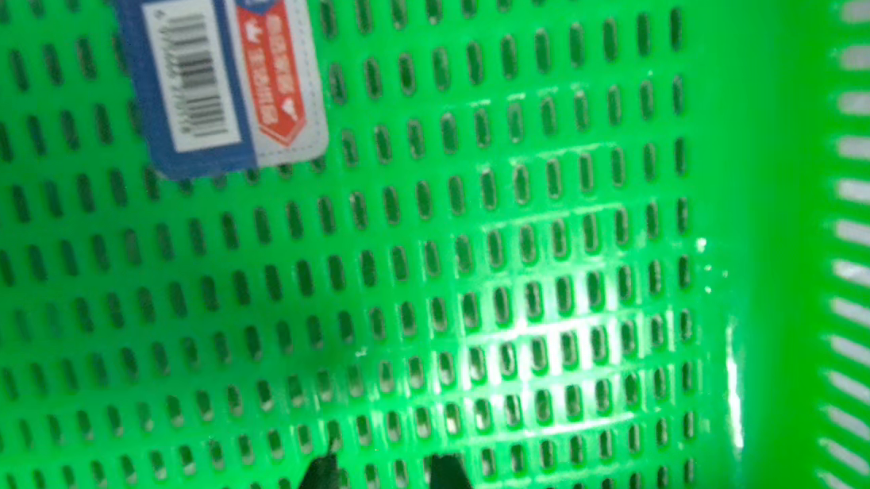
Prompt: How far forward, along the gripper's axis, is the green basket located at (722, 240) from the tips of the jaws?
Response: The gripper's remaining advance to be level with the green basket located at (722, 240) is 38 millimeters.

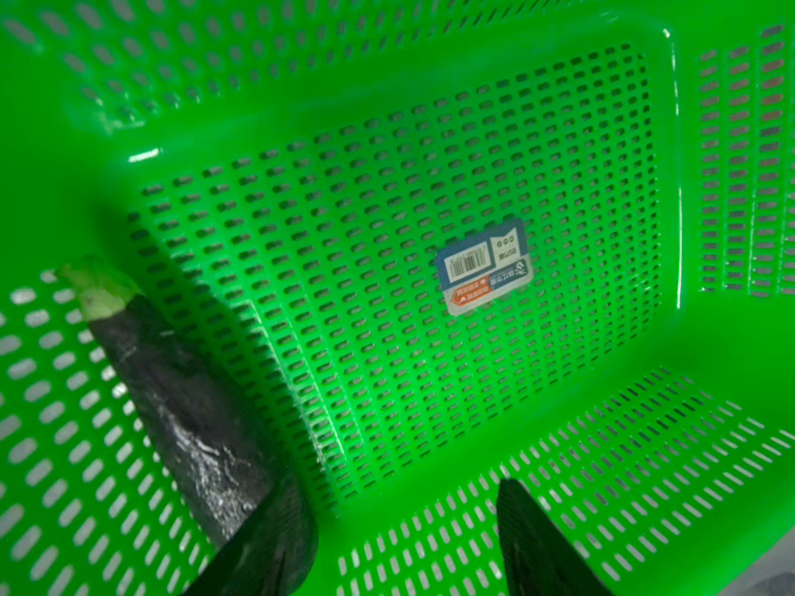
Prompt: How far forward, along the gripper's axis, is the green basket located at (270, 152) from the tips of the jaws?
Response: The gripper's remaining advance to be level with the green basket located at (270, 152) is 96 millimeters.

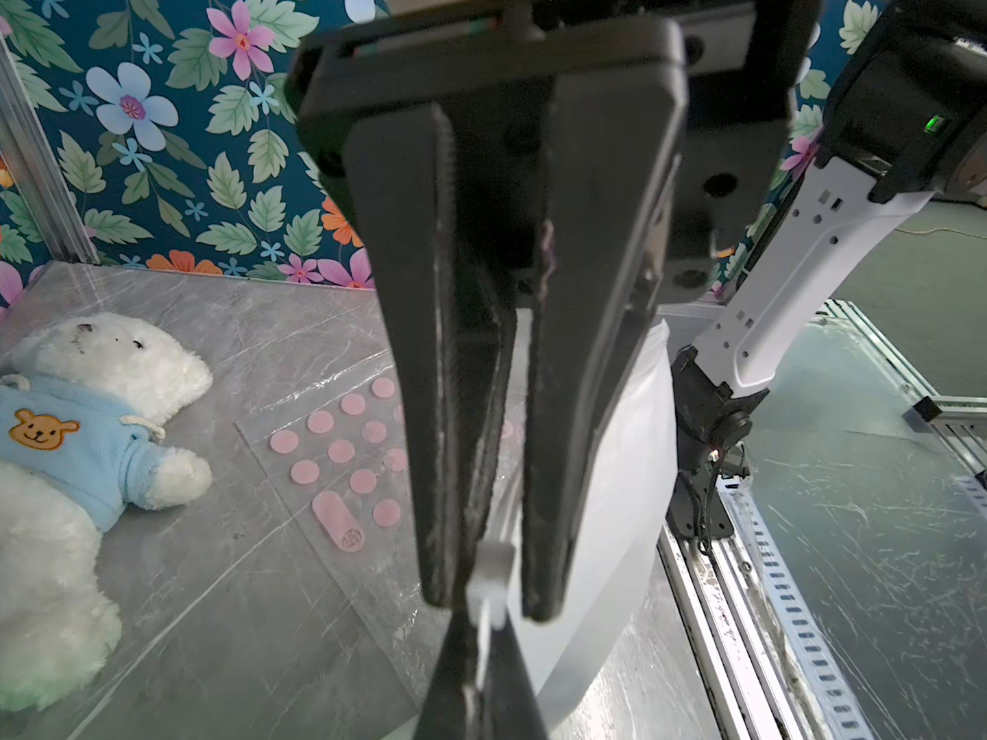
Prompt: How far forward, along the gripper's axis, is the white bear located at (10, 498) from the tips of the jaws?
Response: The gripper's remaining advance to be level with the white bear located at (10, 498) is 182 millimeters.

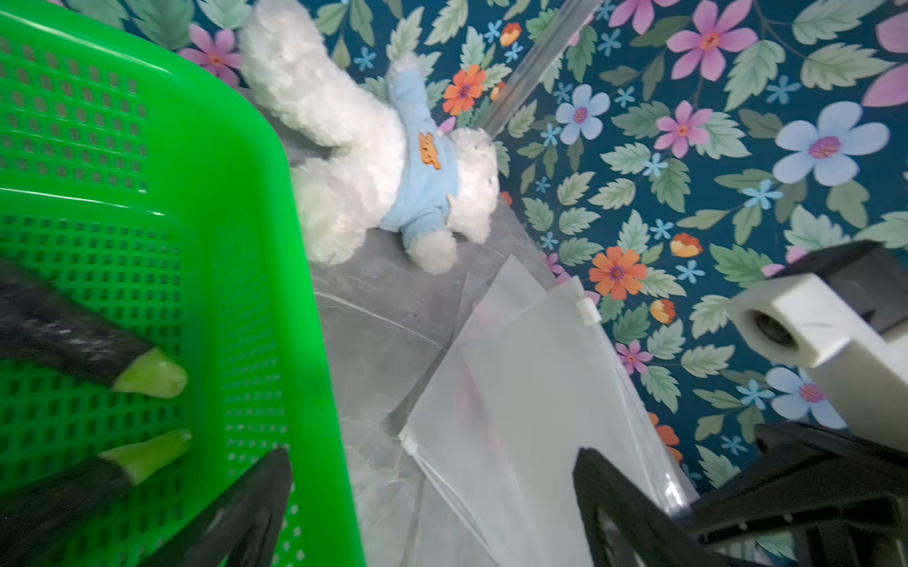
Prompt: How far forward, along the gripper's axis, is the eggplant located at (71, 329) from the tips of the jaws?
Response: The gripper's remaining advance to be level with the eggplant located at (71, 329) is 64 millimeters.

